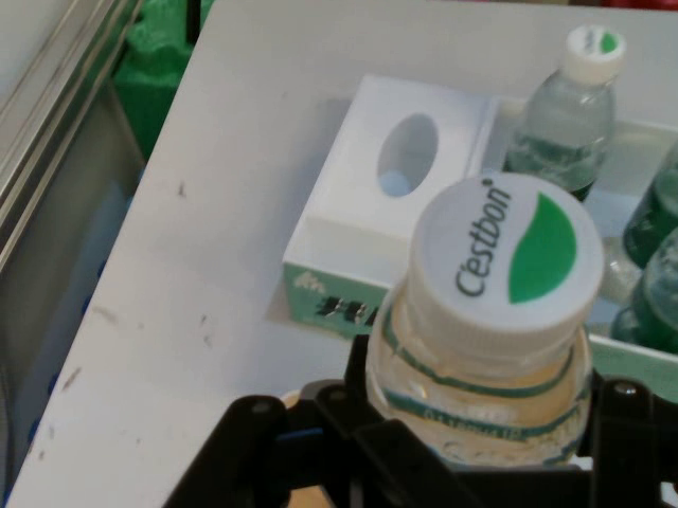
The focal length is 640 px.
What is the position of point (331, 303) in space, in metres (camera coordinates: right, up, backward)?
(-0.006, -0.034, -0.433)

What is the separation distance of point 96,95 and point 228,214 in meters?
0.271

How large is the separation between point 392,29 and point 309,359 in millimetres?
382

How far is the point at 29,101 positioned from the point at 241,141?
204 millimetres

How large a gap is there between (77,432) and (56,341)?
0.340 metres

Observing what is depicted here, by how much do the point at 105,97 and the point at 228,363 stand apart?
49.2 centimetres

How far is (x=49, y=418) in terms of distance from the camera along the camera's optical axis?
1.452 feet

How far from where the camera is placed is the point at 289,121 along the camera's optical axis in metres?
0.597

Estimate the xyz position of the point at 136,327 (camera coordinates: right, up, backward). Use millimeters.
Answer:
(-152, -56, -480)

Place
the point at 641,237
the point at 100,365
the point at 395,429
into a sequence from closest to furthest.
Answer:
the point at 395,429 < the point at 641,237 < the point at 100,365

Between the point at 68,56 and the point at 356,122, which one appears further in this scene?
the point at 68,56

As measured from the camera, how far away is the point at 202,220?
21.06 inches

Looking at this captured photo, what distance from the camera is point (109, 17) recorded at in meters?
0.729

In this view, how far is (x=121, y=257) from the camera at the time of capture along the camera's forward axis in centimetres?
51.8

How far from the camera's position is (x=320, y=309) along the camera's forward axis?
44.7 centimetres

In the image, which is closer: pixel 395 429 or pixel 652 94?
pixel 395 429

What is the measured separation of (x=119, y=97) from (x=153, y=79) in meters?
0.064

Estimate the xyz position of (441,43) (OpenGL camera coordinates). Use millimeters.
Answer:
(103, 212, -651)

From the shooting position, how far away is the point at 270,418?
0.128 m

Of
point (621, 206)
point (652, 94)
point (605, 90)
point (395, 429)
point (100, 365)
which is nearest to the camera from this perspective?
point (395, 429)

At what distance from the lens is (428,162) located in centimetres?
52.4

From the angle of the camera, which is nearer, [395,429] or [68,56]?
[395,429]

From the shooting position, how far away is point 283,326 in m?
0.474
